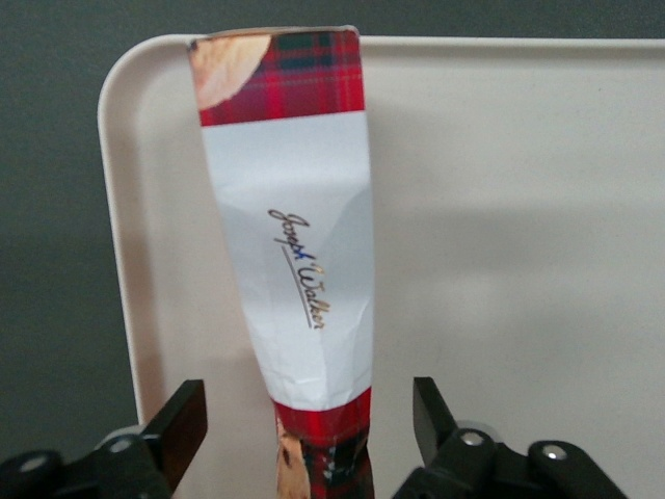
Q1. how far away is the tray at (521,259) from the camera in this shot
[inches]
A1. That's 7.5 inches.

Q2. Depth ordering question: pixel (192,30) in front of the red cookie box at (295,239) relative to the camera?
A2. no

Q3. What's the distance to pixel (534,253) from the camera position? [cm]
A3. Around 19.1 centimetres.

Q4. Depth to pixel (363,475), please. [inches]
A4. Roughly 4.9 inches from the viewpoint.

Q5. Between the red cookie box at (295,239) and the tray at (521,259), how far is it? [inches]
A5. Straight line: 5.3 inches.

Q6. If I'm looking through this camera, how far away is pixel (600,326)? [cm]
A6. Pixel (600,326) sits about 20.2 centimetres away.

